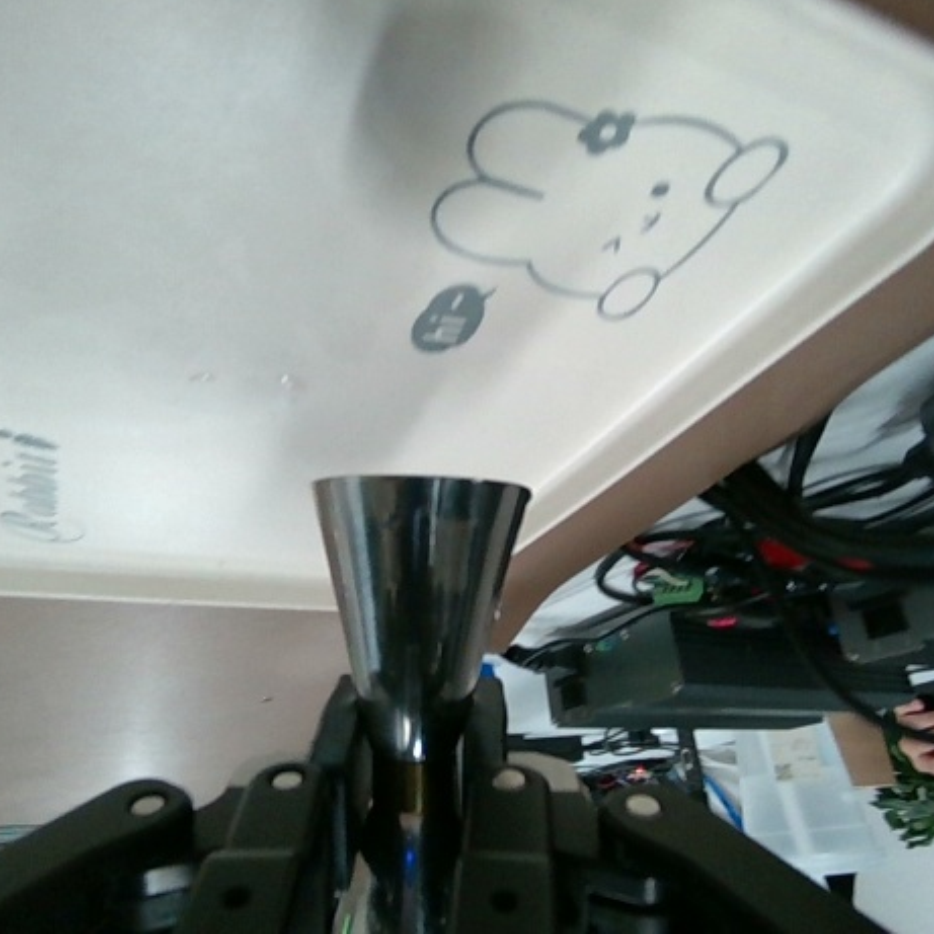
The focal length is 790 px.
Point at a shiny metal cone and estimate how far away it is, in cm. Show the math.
Location: (416, 548)
Edge pixels: (422, 479), (422, 760)
Apparent size = 760 - 479 = 281 px
True size ≈ 5.0 cm
Distance from the camera = focal length * true size / apparent size = 790 * 5.0 / 281 = 14.1 cm
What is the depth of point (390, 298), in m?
0.188
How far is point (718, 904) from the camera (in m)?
0.092
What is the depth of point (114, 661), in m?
0.459
